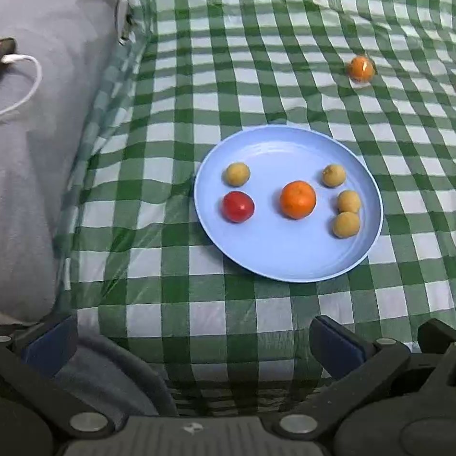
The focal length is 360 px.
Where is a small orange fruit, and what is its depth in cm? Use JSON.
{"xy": [297, 198], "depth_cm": 33.6}
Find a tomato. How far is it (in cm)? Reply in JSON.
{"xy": [235, 204], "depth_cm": 33.9}
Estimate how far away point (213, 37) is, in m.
0.54
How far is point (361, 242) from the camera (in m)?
0.32
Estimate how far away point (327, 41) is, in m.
0.52
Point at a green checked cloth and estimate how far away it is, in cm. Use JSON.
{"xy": [254, 9], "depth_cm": 54.9}
